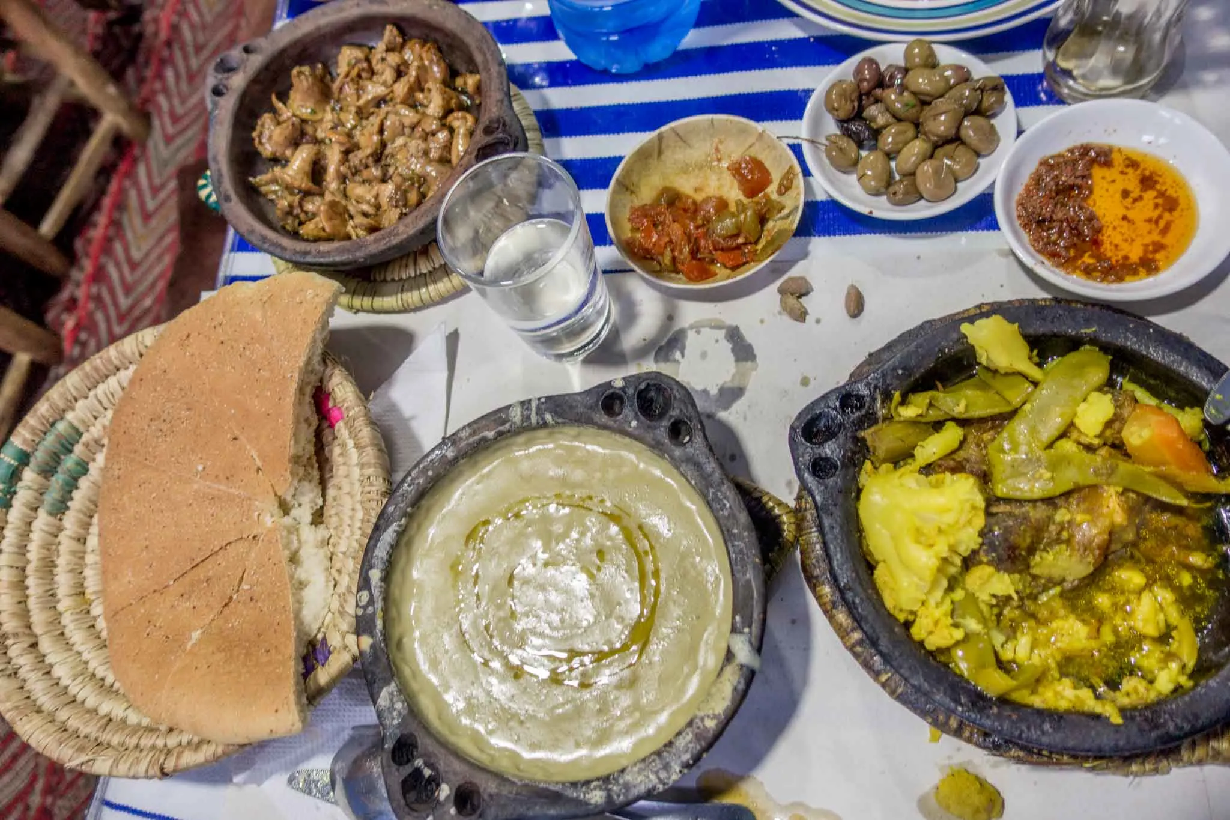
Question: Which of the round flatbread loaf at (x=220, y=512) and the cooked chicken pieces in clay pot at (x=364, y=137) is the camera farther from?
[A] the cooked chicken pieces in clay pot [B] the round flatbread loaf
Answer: [A]

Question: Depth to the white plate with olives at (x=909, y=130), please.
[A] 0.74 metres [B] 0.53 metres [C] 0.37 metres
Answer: [B]

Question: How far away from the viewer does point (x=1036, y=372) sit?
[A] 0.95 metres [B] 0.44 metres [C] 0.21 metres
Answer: [B]

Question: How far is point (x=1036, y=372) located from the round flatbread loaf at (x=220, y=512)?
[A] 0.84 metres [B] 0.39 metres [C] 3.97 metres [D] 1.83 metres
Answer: [B]

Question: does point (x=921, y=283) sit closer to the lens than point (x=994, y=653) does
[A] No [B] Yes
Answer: [A]

